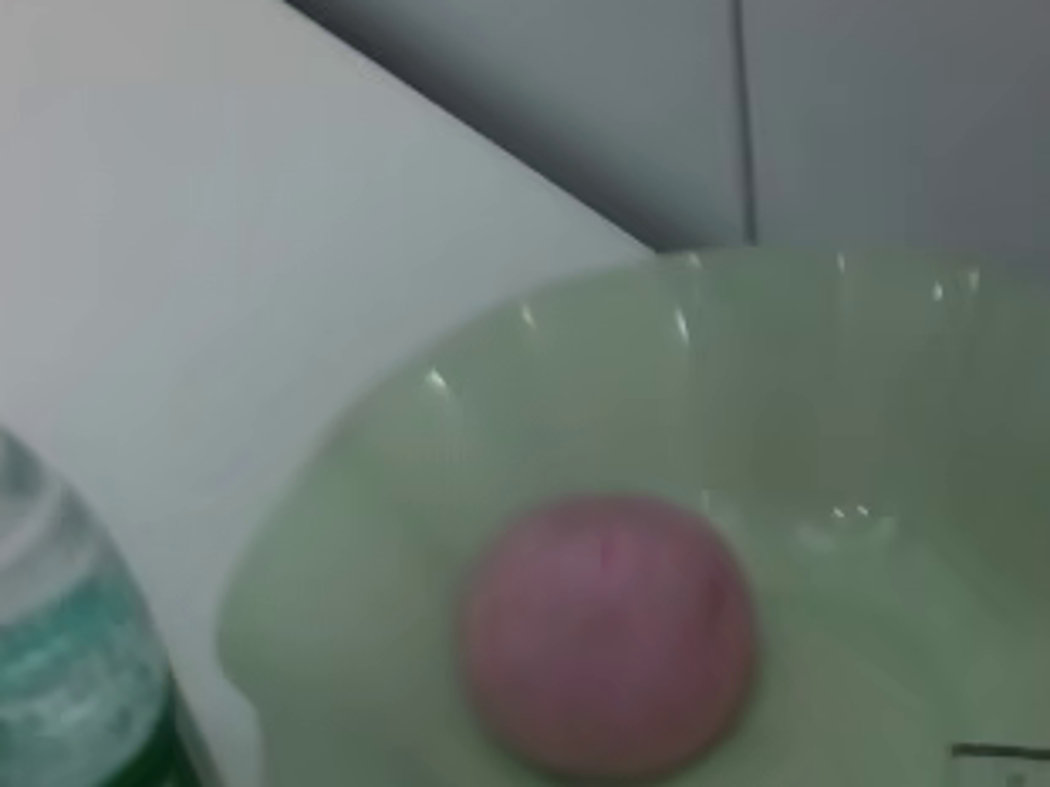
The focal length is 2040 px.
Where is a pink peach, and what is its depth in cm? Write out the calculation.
Position in the image: (609, 640)
Edges: (457, 641), (757, 641)
Size in the image = 757 - 457 = 300 px
True size: about 6.4 cm
Depth = focal length * true size / size in the image = 2040 * 6.4 / 300 = 43.5 cm
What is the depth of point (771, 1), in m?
0.464
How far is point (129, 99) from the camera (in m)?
0.615
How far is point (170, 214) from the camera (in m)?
0.581
